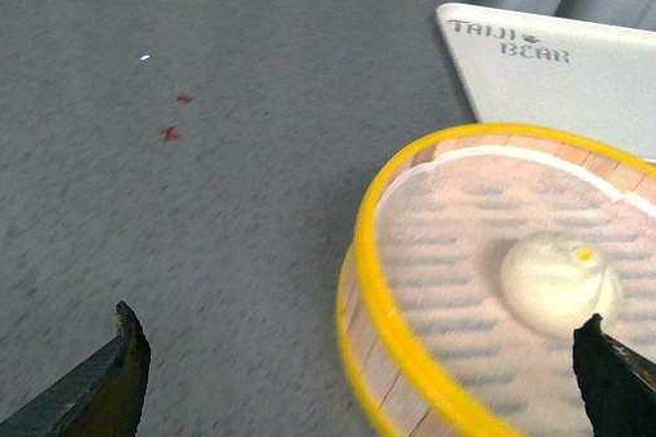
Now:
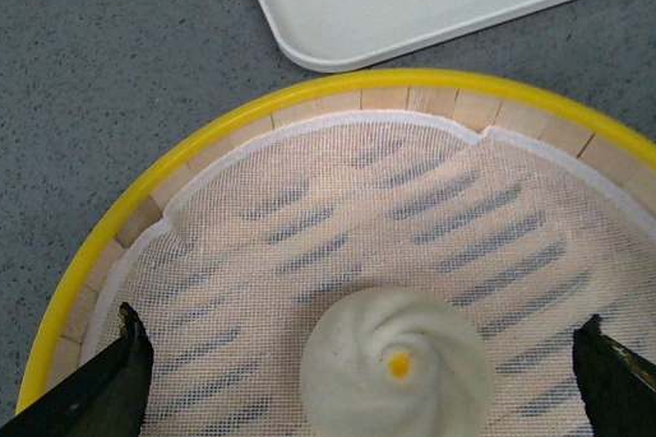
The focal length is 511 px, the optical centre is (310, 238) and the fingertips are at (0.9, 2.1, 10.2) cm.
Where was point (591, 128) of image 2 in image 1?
out of view
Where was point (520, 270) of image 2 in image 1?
[632, 275]
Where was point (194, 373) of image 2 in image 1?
[426, 250]
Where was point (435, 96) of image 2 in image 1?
[603, 163]
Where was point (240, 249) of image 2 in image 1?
[460, 204]
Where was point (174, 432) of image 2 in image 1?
[410, 273]
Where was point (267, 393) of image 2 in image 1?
[471, 274]
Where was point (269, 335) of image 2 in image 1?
[475, 249]
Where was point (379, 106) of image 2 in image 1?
[566, 158]
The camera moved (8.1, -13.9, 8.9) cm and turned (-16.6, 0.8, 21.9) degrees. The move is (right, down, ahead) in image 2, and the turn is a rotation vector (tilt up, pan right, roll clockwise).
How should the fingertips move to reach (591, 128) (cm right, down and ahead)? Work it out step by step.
In image 1: out of view, so can't triangulate
Depth by eye ~ 17.0 cm
Right of the camera = (x - centre x) * depth / focal length = (591 - 310) * 17.0 / 511 = 9.3 cm
Down from the camera = (y - centre y) * depth / focal length = (128 - 238) * 17.0 / 511 = -3.7 cm
Offset = (right, down, depth) - fingertips = (9.3, -3.7, 17.0) - (0.9, 2.1, 10.2) = (8.4, -5.8, 6.8) cm
Between the fingers? no
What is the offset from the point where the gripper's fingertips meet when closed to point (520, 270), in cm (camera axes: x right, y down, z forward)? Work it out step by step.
In image 1: (632, 275)
Lens distortion: small
With the camera's turn undone = (632, 275) rotated by (16.6, -0.8, -21.9) degrees = (601, 0)
Parallax in y = 0 - 270 = -270 px
Pixels from centre = 0 - 238 = -238 px
Depth = (focal length * move down - pixels from centre * move ahead) / parallax = (511 * (-13.9) - (-238) * 8.9) / (-270) = (-7102.9 - (-2118.2)) / (-270) = -4984.7 / (-270) = 18.5 cm
Right of the camera = (x - centre x) * depth / focal length = (520 - 310) * 18.5 / 511 = 7.6 cm
Down from the camera = (y - centre y) * depth / focal length = (270 - 238) * 18.5 / 511 = 1.2 cm
Offset = (right, down, depth) - fingertips = (7.6, 1.2, 18.5) - (0.9, 2.1, 10.2) = (6.7, -0.9, 8.3) cm
Between the fingers? no
